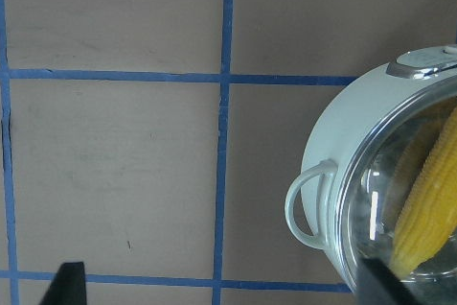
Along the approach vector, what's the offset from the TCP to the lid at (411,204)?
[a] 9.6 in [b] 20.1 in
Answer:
[a]
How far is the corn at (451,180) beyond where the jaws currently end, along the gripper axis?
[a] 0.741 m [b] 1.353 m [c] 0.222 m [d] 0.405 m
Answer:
[c]
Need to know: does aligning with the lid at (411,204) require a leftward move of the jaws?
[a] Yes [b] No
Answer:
[b]
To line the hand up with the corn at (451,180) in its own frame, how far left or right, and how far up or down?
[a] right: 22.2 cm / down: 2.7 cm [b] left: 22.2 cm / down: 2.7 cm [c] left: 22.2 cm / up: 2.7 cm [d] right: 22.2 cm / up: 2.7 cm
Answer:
[a]
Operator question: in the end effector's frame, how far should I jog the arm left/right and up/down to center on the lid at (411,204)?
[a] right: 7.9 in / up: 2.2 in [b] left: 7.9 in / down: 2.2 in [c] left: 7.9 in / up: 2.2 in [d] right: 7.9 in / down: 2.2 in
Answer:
[d]
